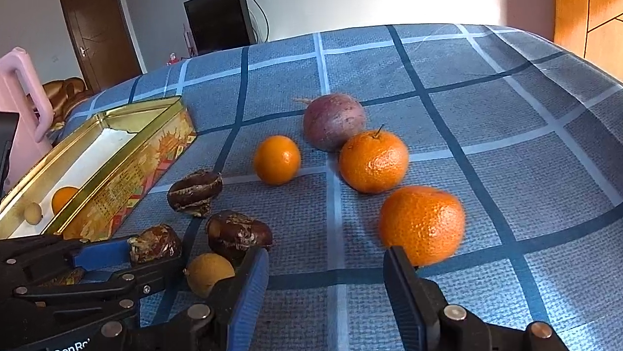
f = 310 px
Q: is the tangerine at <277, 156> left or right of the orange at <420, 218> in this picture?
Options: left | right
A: left
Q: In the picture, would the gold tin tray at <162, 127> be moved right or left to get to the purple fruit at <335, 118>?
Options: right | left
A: right
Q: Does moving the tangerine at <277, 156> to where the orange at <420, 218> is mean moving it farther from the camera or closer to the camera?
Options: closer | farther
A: closer
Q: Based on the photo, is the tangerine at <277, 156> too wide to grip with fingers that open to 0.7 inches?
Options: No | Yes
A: Yes
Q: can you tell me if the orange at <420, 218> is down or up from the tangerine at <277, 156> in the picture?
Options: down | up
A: down
